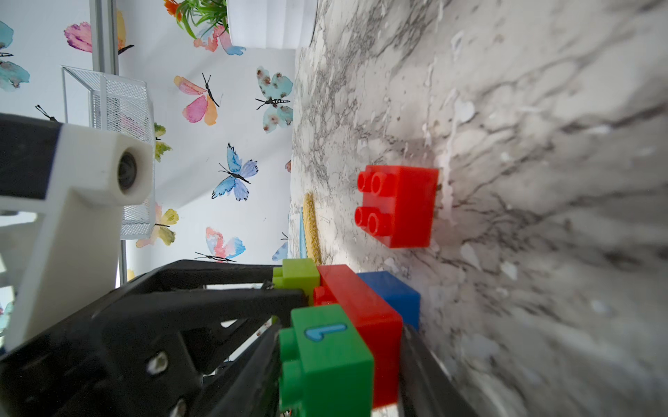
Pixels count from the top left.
Prompt: My fingers vs the blue brick at pixel x=400, y=296: how far apart, left to right (mm)? Positive means left.
Response: -28

Prompt: Robot, how far are your fingertips from the green brick at pixel x=325, y=383 (mm)?
Response: 36

Prompt: how far ahead along the gripper direction is the blue brick at pixel x=400, y=296
Give it in mm.
Response: 14

